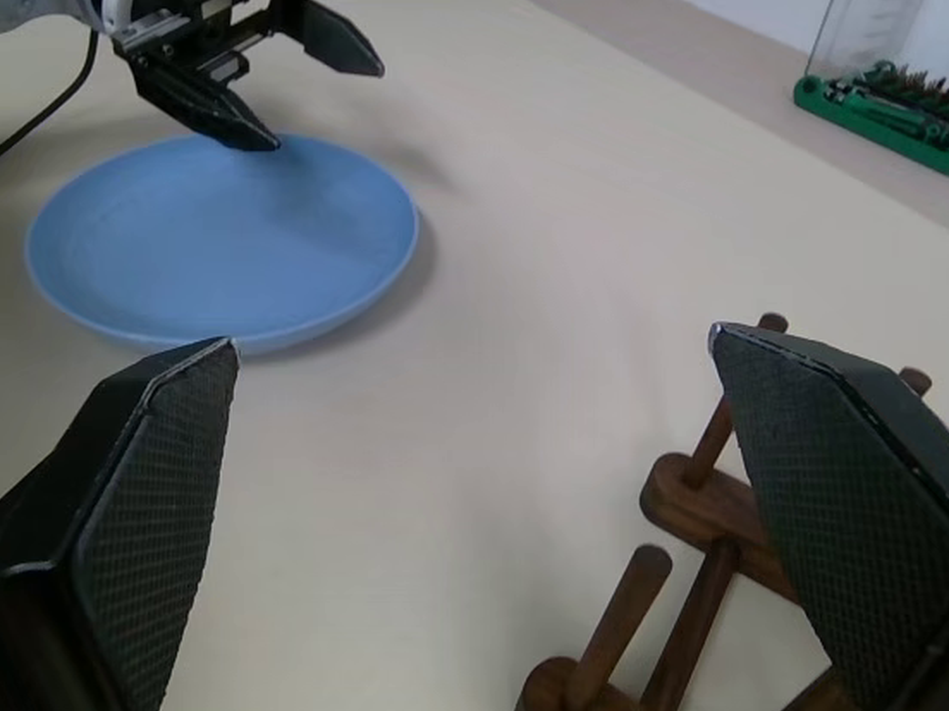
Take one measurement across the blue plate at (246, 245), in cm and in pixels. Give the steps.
True span ≈ 19.3 cm
Endpoints: (26, 245), (415, 245)
Span in pixels = 415 − 26 = 389 px
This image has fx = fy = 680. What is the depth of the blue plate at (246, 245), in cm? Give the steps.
Distance from the camera = focal length × true span / span in pixels = 680 × 19.3 / 389 = 33.7 cm
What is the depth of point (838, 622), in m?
0.07
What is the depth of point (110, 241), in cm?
35.6
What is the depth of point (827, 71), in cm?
63.2
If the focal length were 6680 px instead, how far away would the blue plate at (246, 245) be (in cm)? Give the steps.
Distance from the camera = focal length × true span / span in pixels = 6680 × 19.3 / 389 = 331.4 cm
